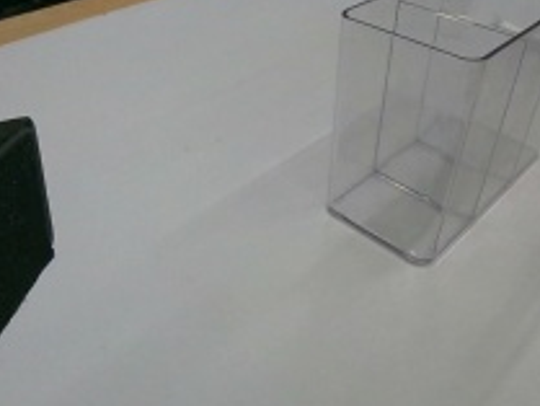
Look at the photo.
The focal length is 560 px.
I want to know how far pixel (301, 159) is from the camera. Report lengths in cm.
31.9 centimeters

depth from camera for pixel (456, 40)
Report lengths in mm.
251 millimeters

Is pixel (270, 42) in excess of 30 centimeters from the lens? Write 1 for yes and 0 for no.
1

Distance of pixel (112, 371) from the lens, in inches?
8.5 inches

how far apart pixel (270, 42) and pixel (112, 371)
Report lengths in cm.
29.8 centimeters

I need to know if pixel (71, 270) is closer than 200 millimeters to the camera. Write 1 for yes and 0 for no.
0

